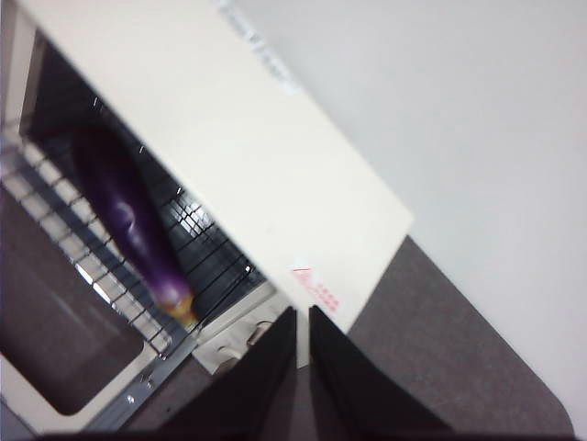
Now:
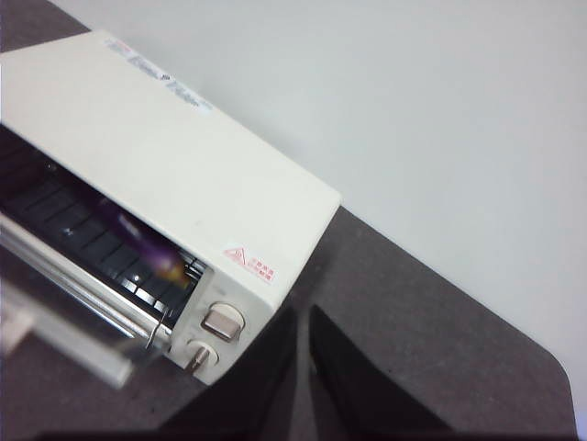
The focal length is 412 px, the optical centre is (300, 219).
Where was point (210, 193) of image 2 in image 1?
[281, 195]
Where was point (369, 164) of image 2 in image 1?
[426, 174]
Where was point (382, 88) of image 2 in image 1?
[465, 97]
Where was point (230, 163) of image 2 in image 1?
[304, 161]
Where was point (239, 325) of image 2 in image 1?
hidden
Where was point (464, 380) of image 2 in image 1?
[477, 421]
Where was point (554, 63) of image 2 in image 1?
out of view
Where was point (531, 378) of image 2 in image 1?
[540, 427]
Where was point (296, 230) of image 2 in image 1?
[365, 253]
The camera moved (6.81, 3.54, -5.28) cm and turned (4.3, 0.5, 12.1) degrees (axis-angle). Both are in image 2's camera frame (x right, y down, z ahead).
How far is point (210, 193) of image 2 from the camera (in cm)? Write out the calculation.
Same point in image 1: (281, 195)
Lens distortion: small
With the camera's turn undone = (281, 195) rotated by (-4.3, -0.5, -12.1) degrees = (276, 231)
Shift in x = 276 - 210 = 66 px
Pixels from centre = 276 - 300 = -24 px
Depth = (focal length × move right - pixels from centre × move ahead) / shift = (412 × 6.81 - (-24) × (-5.28)) / 66 = (2805.72 - 126.72) / 66 = 2679 / 66 = 40.6 cm
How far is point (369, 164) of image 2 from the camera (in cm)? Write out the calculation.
Same point in image 1: (426, 174)
Lens distortion: small
With the camera's turn undone = (426, 174) rotated by (-4.3, -0.5, -12.1) degrees = (412, 180)
Shift in x = 412 - 369 = 43 px
Pixels from centre = 412 - 300 = 112 px
Depth = (focal length × move right - pixels from centre × move ahead) / shift = (412 × 6.81 - 112 × (-5.28)) / 43 = (2805.72 - (-591.36)) / 43 = 3397.08 / 43 = 79.0 cm
